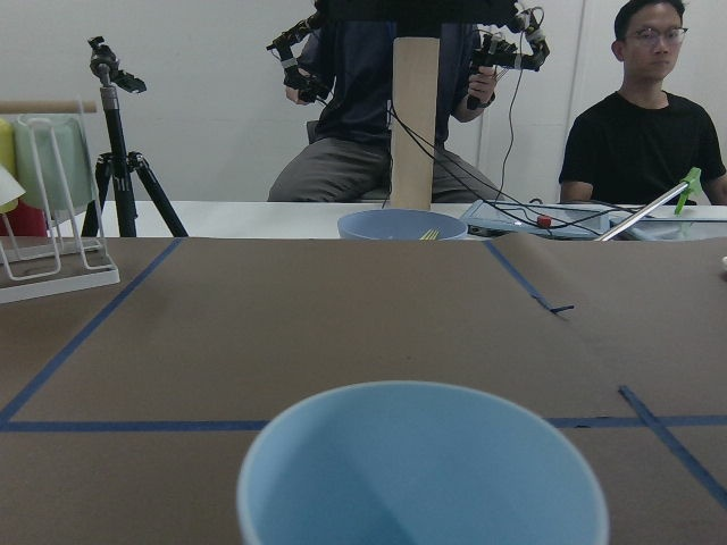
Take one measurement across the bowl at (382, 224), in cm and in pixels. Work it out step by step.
True span ≈ 19.7 cm
Edges: (337, 224), (466, 224)
Apparent span = 466 − 337 = 129 px
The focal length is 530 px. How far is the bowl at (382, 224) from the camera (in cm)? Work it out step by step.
Distance = focal length × true span ÷ apparent span = 530 × 19.7 ÷ 129 = 80.9 cm
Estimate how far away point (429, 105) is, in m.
1.217
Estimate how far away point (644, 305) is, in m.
0.506
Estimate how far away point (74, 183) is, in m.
0.531
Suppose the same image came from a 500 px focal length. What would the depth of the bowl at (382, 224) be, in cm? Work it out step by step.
Distance = focal length × true span ÷ apparent span = 500 × 19.7 ÷ 129 = 76.4 cm
